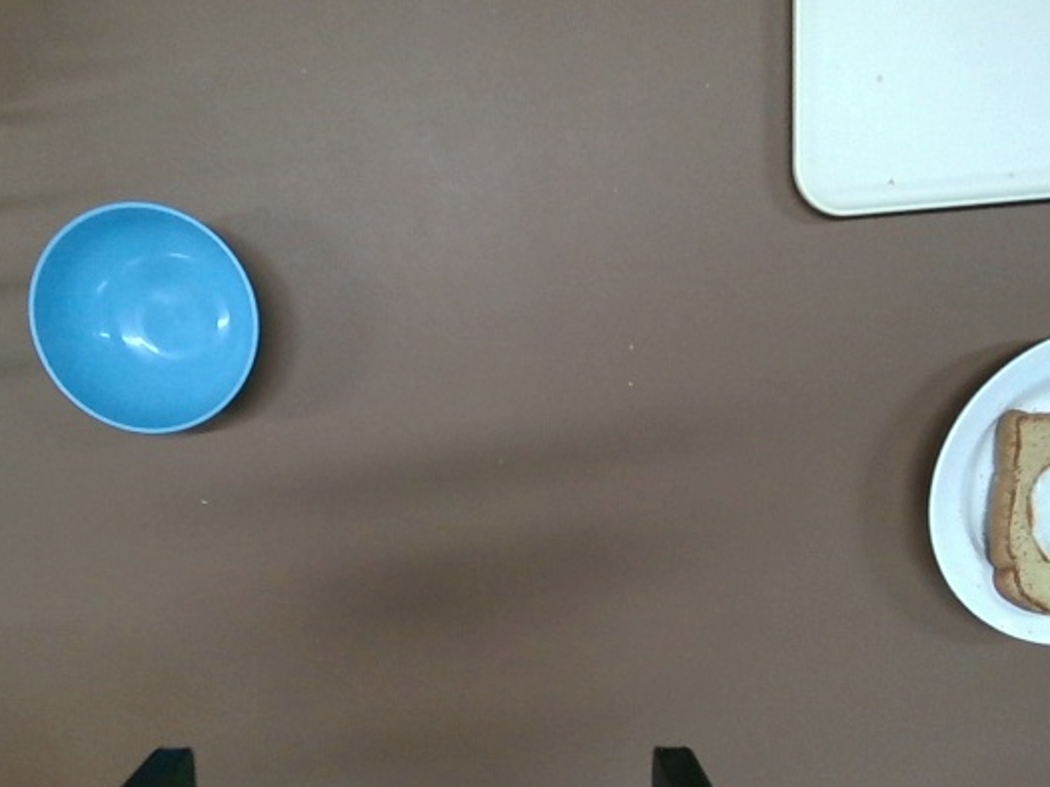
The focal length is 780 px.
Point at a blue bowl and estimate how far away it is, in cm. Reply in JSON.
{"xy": [142, 304], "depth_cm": 49.4}
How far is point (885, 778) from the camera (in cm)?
58.6
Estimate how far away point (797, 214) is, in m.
0.499
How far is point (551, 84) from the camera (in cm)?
48.1
